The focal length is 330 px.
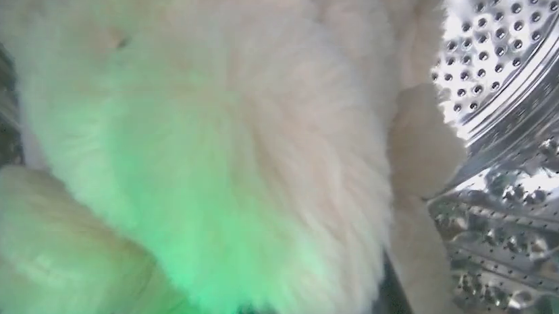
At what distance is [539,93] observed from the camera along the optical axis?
9.89 inches

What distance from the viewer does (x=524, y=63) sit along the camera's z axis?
24.6 cm

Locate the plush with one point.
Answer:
(209, 120)

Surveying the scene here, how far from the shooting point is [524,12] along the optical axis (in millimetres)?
234

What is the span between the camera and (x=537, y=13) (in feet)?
0.766

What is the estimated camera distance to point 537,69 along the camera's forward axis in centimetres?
24.7

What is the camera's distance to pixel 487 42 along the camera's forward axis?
0.797 ft

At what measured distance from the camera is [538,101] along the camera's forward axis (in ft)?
0.825
